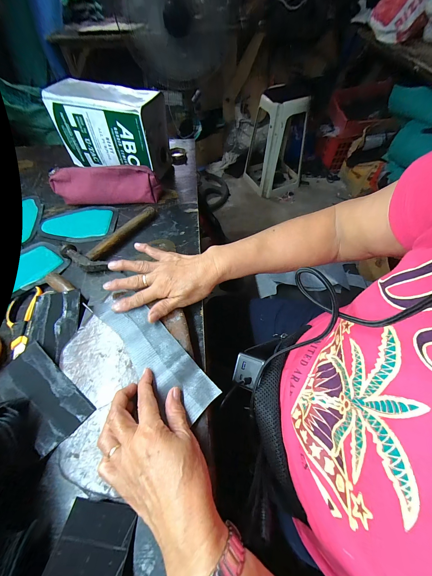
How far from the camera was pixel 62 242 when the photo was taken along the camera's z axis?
45.4 cm

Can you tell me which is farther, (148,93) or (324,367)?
(148,93)

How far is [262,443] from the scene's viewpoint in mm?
293

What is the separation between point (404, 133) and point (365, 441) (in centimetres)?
149.8

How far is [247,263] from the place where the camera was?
330 millimetres

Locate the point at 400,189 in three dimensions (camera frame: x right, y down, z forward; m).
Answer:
(0.188, -0.100, 0.230)

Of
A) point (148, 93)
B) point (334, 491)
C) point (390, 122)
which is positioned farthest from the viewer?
point (390, 122)

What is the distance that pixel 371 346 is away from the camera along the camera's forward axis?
183 mm

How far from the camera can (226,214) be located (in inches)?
62.81

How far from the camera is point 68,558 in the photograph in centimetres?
20.2

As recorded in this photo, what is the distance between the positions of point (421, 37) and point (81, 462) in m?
1.826

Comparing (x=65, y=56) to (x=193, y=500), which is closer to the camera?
(x=193, y=500)

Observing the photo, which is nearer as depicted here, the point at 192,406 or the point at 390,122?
the point at 192,406

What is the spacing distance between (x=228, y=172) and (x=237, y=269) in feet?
5.983

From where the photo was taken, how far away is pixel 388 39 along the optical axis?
1.017 m

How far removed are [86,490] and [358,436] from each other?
26.9cm

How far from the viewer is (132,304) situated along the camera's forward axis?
0.339m

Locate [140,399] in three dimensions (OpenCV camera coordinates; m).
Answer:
(-0.084, 0.124, 0.253)

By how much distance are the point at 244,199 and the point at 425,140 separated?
38.87 inches

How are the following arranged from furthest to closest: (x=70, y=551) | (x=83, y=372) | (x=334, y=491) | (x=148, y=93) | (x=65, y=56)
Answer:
1. (x=65, y=56)
2. (x=148, y=93)
3. (x=83, y=372)
4. (x=70, y=551)
5. (x=334, y=491)

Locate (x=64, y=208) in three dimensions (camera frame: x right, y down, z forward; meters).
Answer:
(-0.341, -0.179, 0.509)

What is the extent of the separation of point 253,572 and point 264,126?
2.126 meters

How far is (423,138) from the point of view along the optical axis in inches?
40.91
